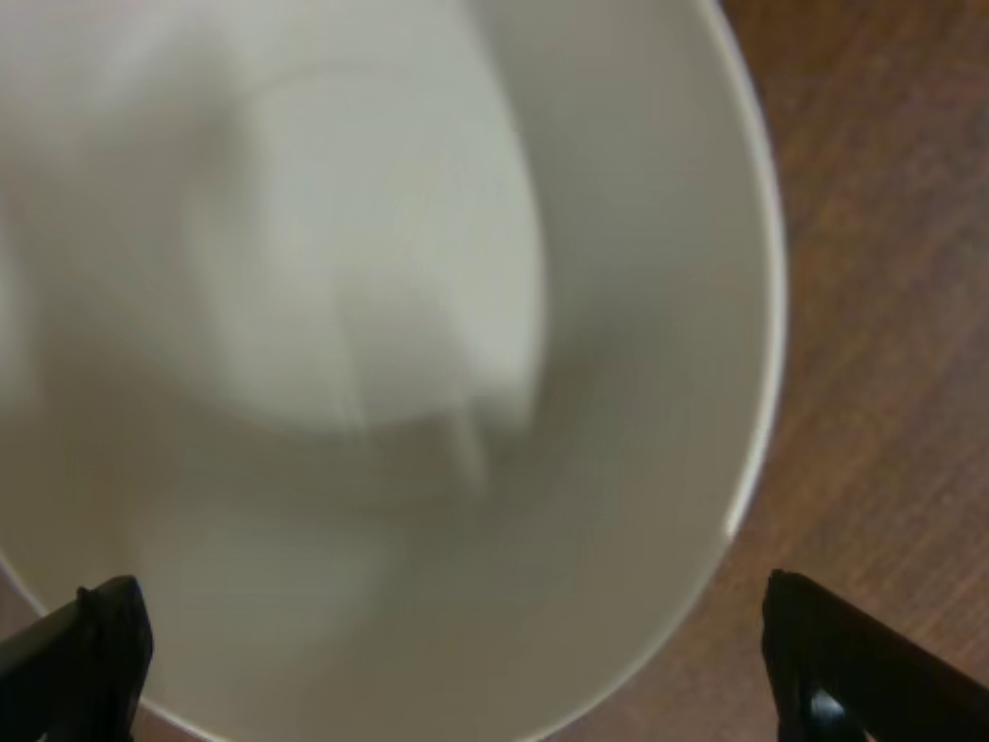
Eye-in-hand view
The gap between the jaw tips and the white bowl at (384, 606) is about 95 mm.
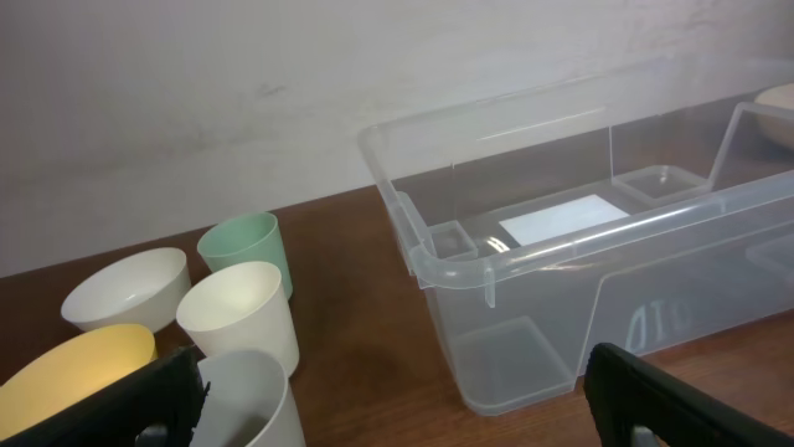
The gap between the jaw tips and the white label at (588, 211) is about 414 mm.
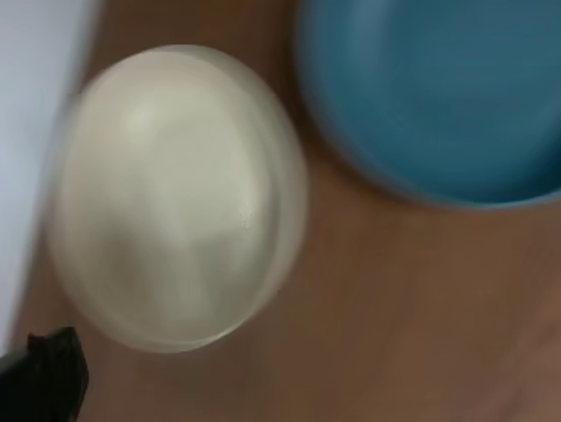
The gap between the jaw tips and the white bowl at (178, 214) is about 308 mm.
